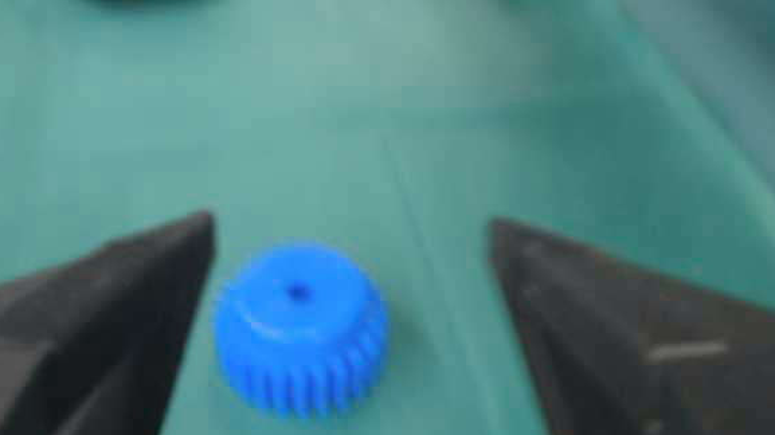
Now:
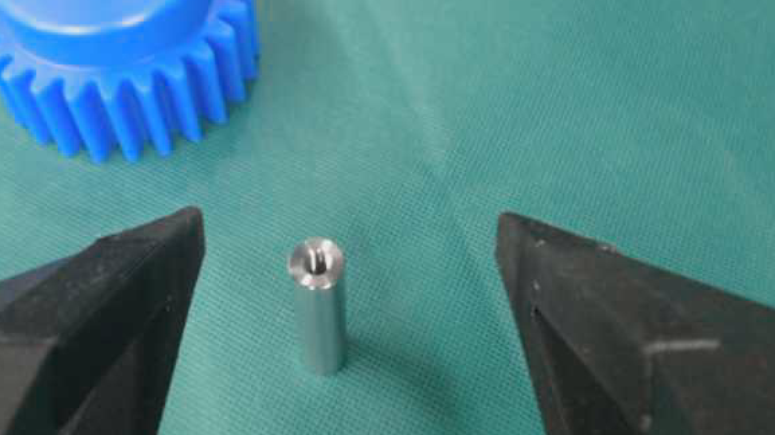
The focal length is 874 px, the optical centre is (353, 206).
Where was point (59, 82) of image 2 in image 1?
[272, 369]
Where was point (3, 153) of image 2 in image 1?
[223, 408]
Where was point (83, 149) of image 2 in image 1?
[273, 410]
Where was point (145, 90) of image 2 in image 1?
[324, 380]
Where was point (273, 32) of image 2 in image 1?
[395, 343]
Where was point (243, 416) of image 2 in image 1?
out of view
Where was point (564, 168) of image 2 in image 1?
out of view
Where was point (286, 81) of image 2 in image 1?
[402, 376]
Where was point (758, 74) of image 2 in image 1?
hidden
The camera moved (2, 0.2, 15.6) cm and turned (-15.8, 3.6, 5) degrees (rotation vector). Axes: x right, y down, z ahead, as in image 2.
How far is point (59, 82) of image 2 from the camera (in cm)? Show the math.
In image 1: (272, 369)
Lens distortion: small
Without the rotation = (272, 369) rotated by (15.8, -3.6, -5) degrees = (221, 135)
Shift in x = 221 - 59 = 162 px
Pixels from centre = 221 - 353 = -132 px
Depth = (focal length * move right - pixels from centre * move ahead) / shift = (874 * 2 - (-132) * 15.6) / 162 = (1748 - (-2059.2)) / 162 = 3807.2 / 162 = 23.5 cm
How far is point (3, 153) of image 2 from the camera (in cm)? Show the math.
In image 1: (223, 408)
Lens distortion: small
Without the rotation = (223, 408) rotated by (15.8, -3.6, -5) degrees = (178, 177)
Shift in x = 178 - 3 = 175 px
Pixels from centre = 178 - 353 = -175 px
Depth = (focal length * move right - pixels from centre * move ahead) / shift = (874 * 2 - (-175) * 15.6) / 175 = (1748 - (-2730)) / 175 = 4478 / 175 = 25.6 cm
